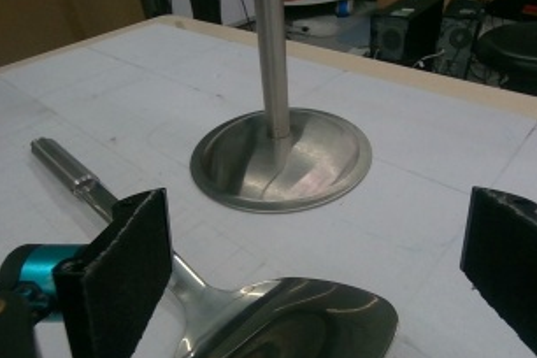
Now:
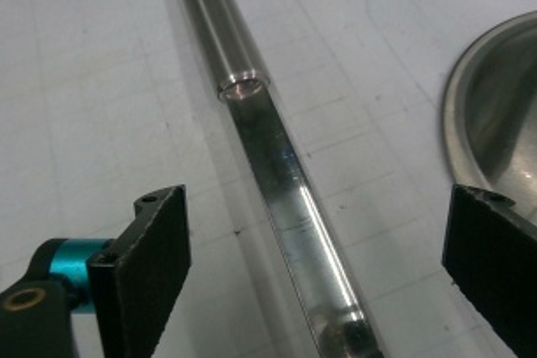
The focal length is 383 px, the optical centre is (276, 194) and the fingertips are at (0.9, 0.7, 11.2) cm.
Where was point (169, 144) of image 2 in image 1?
[49, 226]
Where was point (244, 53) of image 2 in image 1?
[81, 170]
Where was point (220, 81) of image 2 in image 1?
[71, 186]
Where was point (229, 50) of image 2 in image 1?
[70, 170]
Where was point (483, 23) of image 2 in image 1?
[205, 132]
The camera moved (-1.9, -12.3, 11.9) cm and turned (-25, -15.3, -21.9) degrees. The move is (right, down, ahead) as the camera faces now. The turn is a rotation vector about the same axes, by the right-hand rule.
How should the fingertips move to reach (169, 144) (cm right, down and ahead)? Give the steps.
Same point in image 1: (49, 226)
Lens distortion: small
Without the rotation = (49, 226) rotated by (25, 15.3, 21.9) degrees = (191, -8)
Parallax in y = -8 - 144 = -152 px
Pixels from centre = -8 - 194 = -202 px
Depth = (focal length * move down - pixels from centre * move ahead) / parallax = (383 * (-12.3) - (-202) * 11.9) / (-152) = (-4710.9 - (-2403.8)) / (-152) = -2307.1 / (-152) = 15.2 cm
Right of the camera = (x - centre x) * depth / focal length = (169 - 276) * 15.2 / 383 = -4.2 cm
Down from the camera = (y - centre y) * depth / focal length = (144 - 194) * 15.2 / 383 = -2.0 cm
Offset = (right, down, depth) - fingertips = (-4.2, -2.0, 15.2) - (0.9, 0.7, 11.2) = (-5.1, -2.7, 4.0) cm
Would the fingertips close on that exact spot? no
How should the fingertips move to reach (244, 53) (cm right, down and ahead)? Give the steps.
Same point in image 1: (81, 170)
Lens distortion: small
Without the rotation = (81, 170) rotated by (25, 15.3, 21.9) degrees = (232, -61)
Parallax in y = -61 - 53 = -114 px
Pixels from centre = -61 - 194 = -255 px
Depth = (focal length * move down - pixels from centre * move ahead) / parallax = (383 * (-12.3) - (-255) * 11.9) / (-114) = (-4710.9 - (-3034.5)) / (-114) = -1676.4 / (-114) = 14.7 cm
Right of the camera = (x - centre x) * depth / focal length = (244 - 276) * 14.7 / 383 = -1.2 cm
Down from the camera = (y - centre y) * depth / focal length = (53 - 194) * 14.7 / 383 = -5.4 cm
Offset = (right, down, depth) - fingertips = (-1.2, -5.4, 14.7) - (0.9, 0.7, 11.2) = (-2.1, -6.1, 3.5) cm
Would the fingertips close on that exact spot? no
